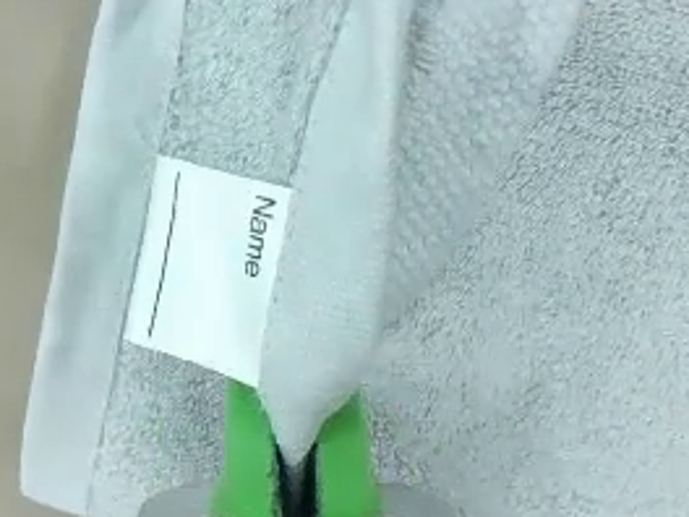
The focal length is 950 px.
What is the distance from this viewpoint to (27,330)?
0.231 metres

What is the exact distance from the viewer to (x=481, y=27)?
157 millimetres

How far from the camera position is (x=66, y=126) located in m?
0.205

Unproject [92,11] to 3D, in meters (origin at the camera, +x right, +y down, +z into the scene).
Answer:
(-0.053, -0.052, 0.192)

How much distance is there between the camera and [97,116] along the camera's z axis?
0.195 m

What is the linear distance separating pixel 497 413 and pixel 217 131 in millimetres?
79

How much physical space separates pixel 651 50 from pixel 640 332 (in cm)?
5.5

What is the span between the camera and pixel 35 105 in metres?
0.203

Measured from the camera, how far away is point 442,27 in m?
0.157

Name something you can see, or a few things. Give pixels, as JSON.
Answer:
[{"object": "white name label", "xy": [207, 270]}]

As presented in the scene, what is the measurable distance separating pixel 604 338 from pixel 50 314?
119mm

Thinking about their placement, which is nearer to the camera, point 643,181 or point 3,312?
point 643,181

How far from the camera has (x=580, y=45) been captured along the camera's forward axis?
6.22 inches

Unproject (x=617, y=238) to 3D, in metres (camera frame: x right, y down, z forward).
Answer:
(0.051, -0.003, 0.172)

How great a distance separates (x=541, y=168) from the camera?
168mm

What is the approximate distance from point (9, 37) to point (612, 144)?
129 millimetres
